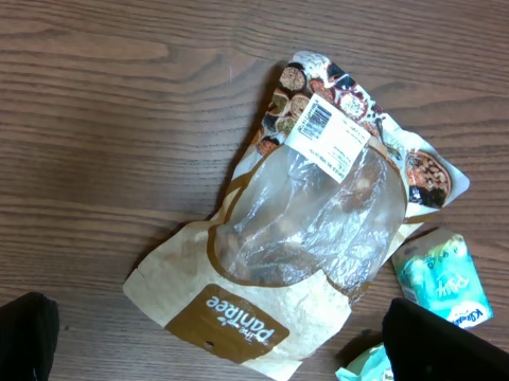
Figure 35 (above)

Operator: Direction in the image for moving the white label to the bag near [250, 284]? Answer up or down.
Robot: Down.
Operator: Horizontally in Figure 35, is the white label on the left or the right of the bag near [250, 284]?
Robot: Right.
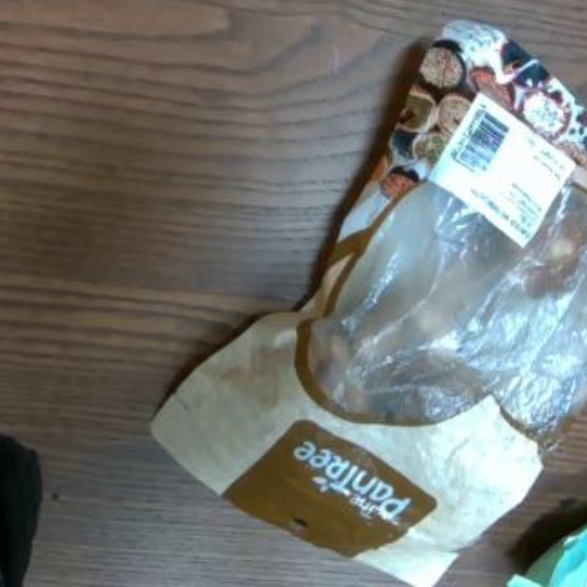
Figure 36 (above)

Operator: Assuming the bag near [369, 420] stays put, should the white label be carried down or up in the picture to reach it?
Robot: Down.
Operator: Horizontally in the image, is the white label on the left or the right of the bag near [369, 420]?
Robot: Right.
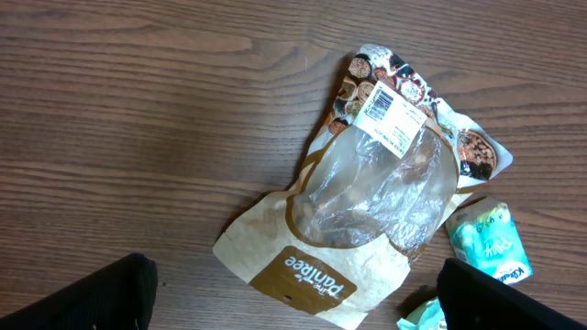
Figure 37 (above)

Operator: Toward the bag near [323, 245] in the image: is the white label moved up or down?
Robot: Down.
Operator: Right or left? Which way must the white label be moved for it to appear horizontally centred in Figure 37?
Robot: Left.
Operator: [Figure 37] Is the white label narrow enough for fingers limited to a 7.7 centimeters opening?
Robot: Yes.
